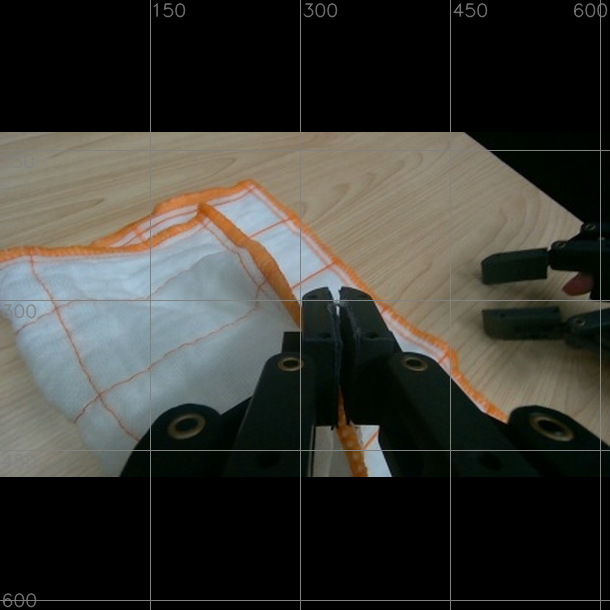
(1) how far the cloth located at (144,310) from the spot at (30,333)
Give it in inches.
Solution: My estimate is 1.8 inches.
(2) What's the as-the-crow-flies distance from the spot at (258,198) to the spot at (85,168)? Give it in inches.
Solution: Roughly 4.4 inches.
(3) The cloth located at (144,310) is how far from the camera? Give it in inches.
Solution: Its depth is about 6.1 inches.
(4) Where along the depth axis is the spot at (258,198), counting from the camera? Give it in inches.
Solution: Its depth is about 8.9 inches.
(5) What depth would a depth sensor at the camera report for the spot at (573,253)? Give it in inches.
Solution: I'd say 8.0 inches.
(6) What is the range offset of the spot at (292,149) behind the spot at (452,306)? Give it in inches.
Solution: by 1.9 inches
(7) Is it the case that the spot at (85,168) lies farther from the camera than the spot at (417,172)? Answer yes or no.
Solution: no
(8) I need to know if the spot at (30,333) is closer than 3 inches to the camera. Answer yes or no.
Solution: no
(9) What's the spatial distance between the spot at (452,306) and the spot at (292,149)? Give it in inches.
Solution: 7.2 inches
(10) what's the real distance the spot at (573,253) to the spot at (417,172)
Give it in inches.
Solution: Around 5.9 inches.
